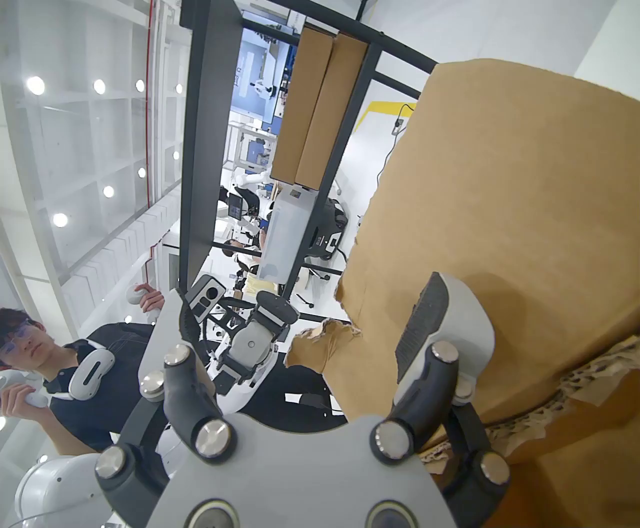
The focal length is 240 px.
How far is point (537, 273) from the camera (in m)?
0.094
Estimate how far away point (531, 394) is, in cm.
9.8
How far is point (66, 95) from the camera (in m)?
2.689
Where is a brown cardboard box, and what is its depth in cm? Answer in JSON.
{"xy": [314, 48], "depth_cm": 42.6}
